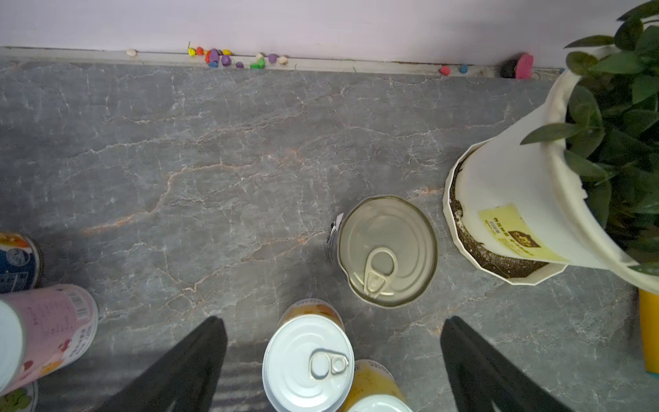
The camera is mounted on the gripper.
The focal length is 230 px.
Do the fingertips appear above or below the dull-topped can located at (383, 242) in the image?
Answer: below
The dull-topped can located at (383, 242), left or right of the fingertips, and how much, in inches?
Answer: 1.4 in to the right
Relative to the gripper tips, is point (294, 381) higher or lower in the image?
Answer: lower
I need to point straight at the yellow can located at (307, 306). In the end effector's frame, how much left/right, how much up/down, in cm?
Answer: 2.3 cm to the left / 9.4 cm down
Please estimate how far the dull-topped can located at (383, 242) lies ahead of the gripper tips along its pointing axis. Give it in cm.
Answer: 7.3 cm
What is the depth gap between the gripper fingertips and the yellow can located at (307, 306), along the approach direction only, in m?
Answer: 0.092 m
